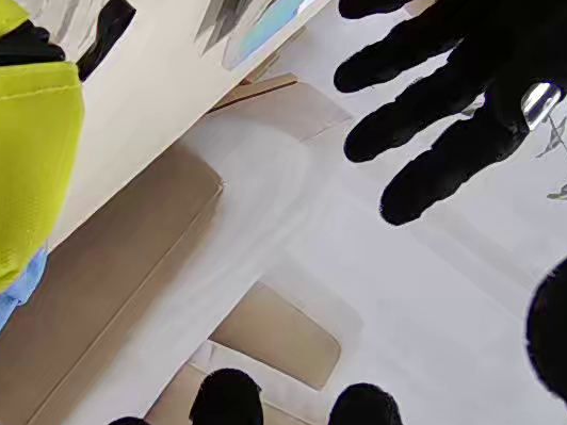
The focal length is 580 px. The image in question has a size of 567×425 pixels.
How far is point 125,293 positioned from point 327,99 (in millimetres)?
425

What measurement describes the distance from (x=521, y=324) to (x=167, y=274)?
16.83 inches

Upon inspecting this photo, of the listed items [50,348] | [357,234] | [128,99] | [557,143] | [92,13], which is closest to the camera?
[92,13]

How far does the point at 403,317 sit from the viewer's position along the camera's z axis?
2.193 feet

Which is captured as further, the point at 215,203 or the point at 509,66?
the point at 215,203

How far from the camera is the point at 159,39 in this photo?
1.105 ft

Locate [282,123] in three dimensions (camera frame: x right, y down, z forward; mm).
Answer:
(-4, -119, 779)

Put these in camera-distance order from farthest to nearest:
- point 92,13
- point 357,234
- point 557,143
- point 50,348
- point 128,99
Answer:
point 557,143, point 357,234, point 50,348, point 128,99, point 92,13

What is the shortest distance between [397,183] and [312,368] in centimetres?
37.6

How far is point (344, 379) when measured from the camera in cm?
59.9

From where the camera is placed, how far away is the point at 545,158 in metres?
0.94

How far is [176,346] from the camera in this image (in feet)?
1.82

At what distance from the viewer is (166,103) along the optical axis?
0.45 meters

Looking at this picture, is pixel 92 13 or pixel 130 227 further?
pixel 130 227

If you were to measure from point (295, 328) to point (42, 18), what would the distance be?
1.488 ft

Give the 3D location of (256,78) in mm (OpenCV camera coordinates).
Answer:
(-40, -187, 809)

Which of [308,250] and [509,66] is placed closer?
[509,66]

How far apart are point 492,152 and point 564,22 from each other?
56 mm

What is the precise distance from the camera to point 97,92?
0.31 m

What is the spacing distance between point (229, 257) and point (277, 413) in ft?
0.55

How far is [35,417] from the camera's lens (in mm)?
501

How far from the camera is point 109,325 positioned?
1.802 ft

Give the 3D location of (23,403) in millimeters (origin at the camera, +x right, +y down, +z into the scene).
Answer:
(-234, 172, 503)
